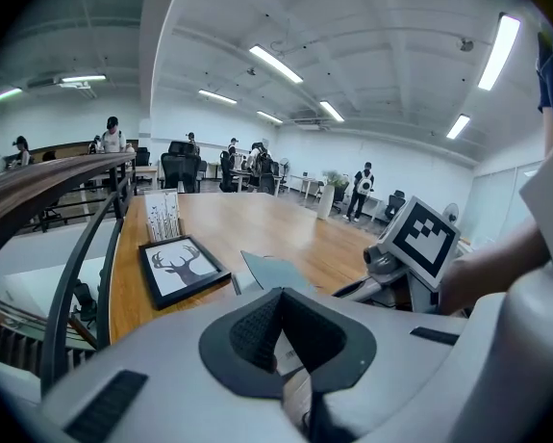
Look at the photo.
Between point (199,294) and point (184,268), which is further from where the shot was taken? Point (184,268) is farther.
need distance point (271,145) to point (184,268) Roughly 284.3 inches in a straight line.
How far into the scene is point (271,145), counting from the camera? Estimated at 254.9 inches.
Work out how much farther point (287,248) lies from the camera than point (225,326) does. 15.7 inches.
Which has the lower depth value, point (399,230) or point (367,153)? Closer: point (399,230)
